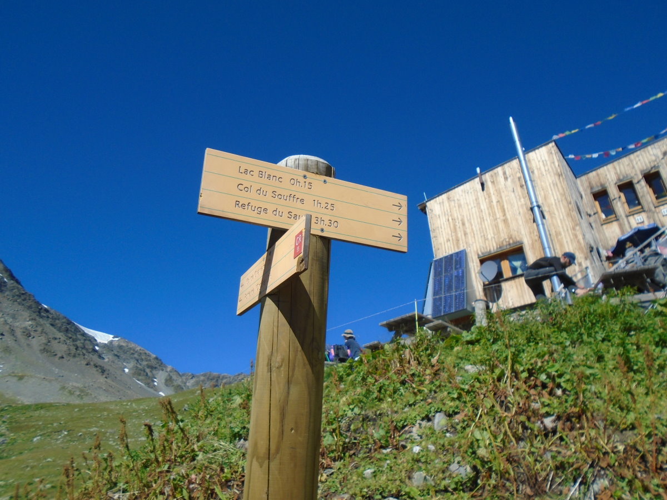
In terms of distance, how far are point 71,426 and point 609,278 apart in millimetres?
10101

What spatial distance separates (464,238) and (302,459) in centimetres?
1718

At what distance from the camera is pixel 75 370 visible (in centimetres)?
5959

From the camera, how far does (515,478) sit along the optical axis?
3.55 m

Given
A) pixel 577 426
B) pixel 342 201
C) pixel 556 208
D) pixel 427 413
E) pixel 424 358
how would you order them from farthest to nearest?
pixel 556 208 → pixel 424 358 → pixel 427 413 → pixel 577 426 → pixel 342 201

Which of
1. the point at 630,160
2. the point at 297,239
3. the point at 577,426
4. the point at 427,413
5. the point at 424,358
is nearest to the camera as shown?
the point at 297,239

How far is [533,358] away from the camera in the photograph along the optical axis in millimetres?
4965

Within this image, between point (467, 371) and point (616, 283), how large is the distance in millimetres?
4879

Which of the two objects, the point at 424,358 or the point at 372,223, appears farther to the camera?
the point at 424,358

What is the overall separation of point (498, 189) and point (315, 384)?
1733 cm

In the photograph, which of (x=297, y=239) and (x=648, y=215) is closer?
(x=297, y=239)

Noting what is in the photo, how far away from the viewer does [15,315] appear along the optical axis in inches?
3002

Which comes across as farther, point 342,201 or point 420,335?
point 420,335

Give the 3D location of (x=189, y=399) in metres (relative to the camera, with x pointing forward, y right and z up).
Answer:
(9.73, -3.11, -3.23)

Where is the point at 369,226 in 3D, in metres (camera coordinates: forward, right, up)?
(2.52, 0.20, 0.13)

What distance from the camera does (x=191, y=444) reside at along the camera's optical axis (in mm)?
5336

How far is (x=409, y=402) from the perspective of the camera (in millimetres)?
5199

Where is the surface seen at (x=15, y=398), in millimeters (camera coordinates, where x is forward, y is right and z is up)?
(21531, -15197, -7101)

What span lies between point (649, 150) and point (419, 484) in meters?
20.2

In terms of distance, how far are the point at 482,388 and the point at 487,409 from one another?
35 centimetres

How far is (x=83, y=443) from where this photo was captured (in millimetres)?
7000

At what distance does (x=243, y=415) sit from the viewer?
20.3 ft

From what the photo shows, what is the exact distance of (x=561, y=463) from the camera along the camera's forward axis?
358 centimetres
